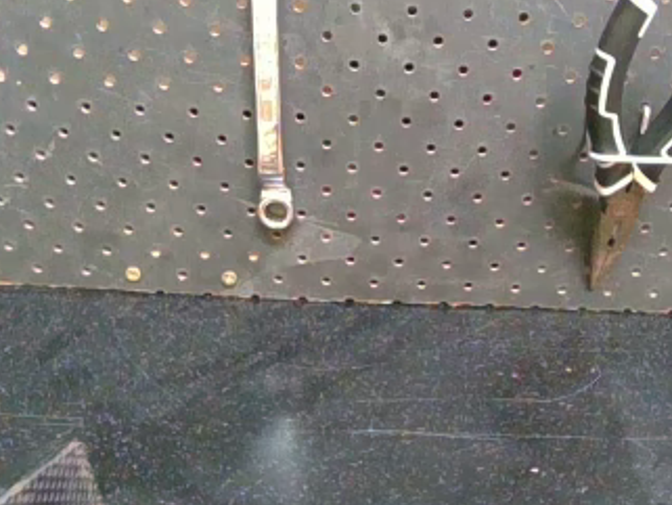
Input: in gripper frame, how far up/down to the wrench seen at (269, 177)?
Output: Go 5.8 centimetres down.
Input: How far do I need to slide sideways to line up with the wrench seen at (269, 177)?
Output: Should be 8.7 centimetres to the left.
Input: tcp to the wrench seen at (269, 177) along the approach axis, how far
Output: Looks like 24.8 centimetres.
